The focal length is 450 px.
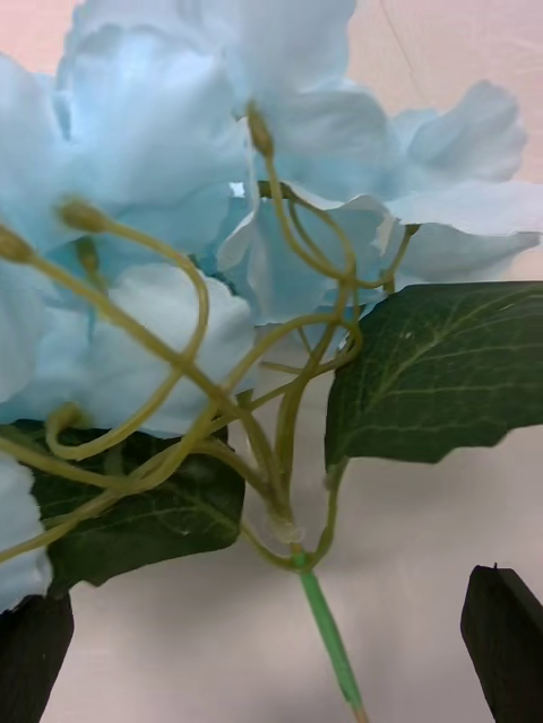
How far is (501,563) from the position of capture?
0.14 meters

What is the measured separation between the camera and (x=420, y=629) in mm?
133

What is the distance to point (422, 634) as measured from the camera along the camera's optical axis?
0.13 m

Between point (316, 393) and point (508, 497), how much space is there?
68 mm

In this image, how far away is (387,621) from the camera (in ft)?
0.44

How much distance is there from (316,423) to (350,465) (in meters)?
0.02

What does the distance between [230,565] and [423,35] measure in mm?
191

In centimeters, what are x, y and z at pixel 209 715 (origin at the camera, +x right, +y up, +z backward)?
(-1.8, -10.6, -13.0)

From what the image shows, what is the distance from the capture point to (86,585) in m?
0.14

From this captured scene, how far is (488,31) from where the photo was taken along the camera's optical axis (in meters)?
0.15

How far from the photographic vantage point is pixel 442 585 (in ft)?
0.44

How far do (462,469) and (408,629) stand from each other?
51 mm

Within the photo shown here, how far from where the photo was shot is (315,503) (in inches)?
5.42

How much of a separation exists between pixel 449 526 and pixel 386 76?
0.15 metres

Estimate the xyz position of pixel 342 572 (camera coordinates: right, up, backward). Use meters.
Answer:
(0.022, -0.064, -0.135)

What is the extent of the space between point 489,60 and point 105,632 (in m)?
0.23

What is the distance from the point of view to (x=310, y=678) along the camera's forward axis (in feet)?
0.43

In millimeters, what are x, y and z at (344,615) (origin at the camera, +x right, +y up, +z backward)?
(23, -77, -133)
